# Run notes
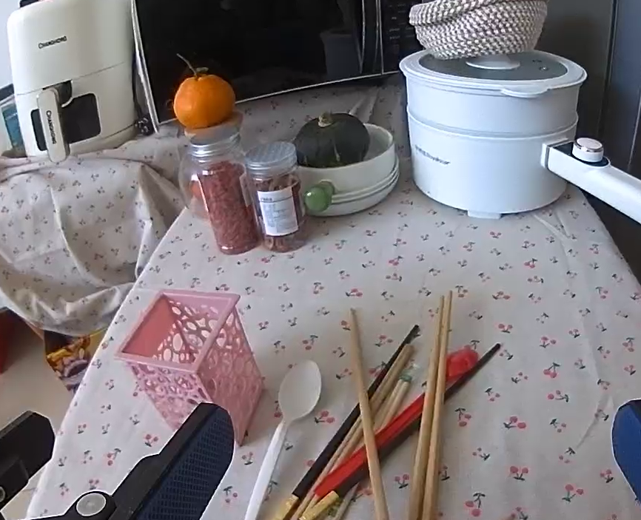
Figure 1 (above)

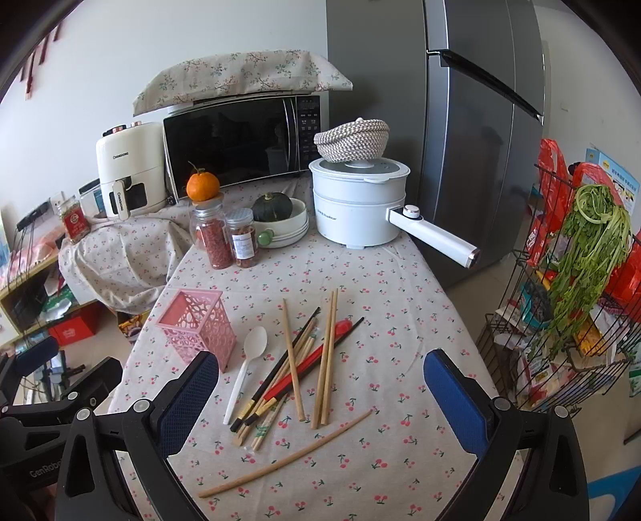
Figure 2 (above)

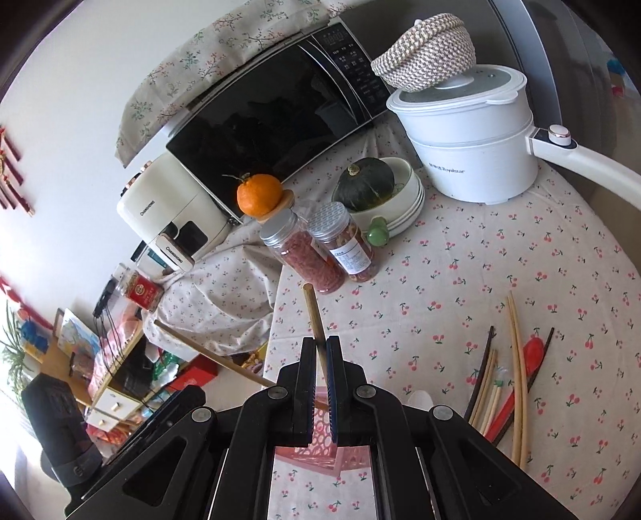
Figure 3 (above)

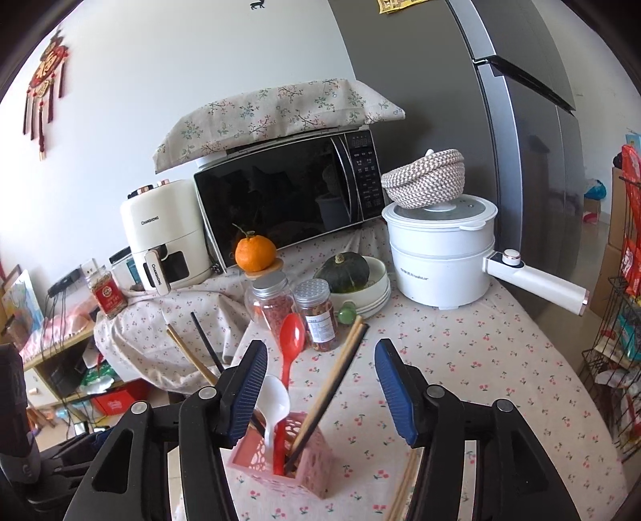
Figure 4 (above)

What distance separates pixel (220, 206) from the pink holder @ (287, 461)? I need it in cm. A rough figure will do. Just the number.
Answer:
50
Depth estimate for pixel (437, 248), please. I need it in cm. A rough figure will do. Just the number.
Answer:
38
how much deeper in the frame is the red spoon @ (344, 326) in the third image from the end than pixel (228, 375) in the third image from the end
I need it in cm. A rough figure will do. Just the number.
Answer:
6
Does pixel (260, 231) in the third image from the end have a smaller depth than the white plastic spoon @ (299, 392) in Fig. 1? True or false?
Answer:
False.
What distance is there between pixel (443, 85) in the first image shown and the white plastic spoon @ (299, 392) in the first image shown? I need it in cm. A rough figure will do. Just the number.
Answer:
35
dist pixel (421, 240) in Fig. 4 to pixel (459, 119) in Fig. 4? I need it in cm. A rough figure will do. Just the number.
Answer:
38
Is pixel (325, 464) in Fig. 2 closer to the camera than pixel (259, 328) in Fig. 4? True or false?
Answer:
True.
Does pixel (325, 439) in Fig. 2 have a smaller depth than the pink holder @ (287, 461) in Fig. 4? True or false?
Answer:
False.
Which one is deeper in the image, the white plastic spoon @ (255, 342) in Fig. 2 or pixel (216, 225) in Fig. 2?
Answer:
pixel (216, 225) in Fig. 2
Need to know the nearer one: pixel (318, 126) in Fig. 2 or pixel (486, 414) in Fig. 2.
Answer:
pixel (486, 414) in Fig. 2
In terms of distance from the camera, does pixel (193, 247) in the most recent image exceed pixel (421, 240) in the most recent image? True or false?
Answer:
True.
